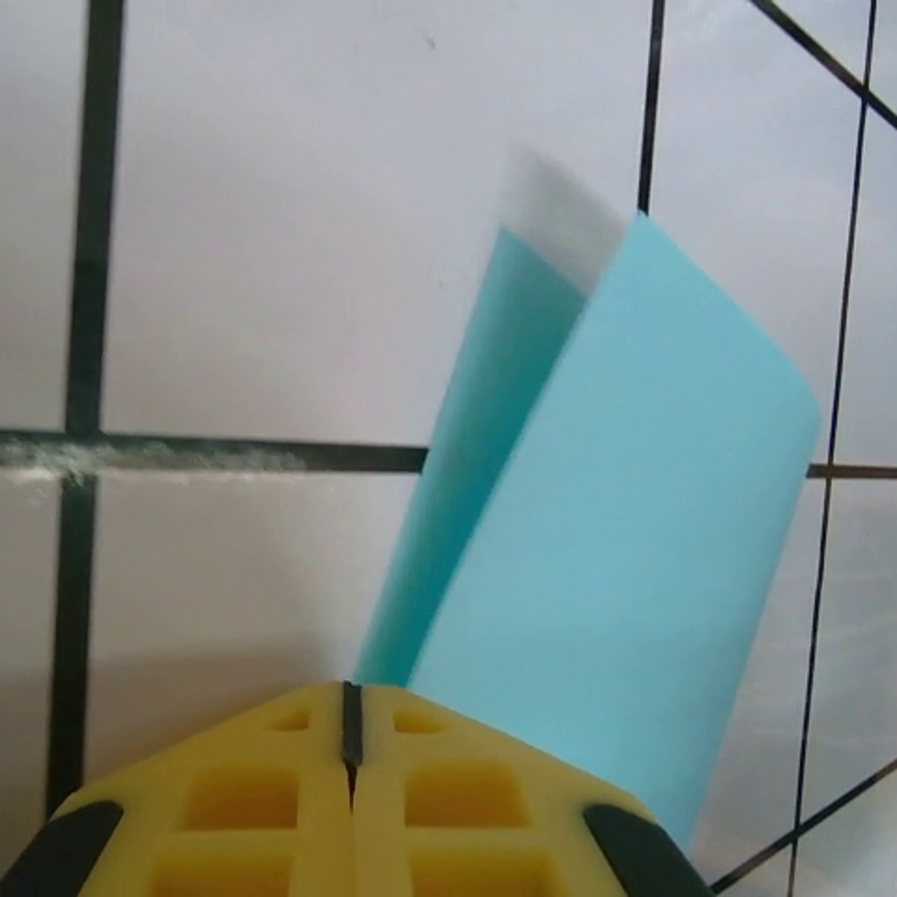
> Is the turquoise-blue paper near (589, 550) found on the right side of the jaws from the camera's view?
Yes.
> camera to the turquoise-blue paper distance pls
In millimetres, please. Digits only.
132
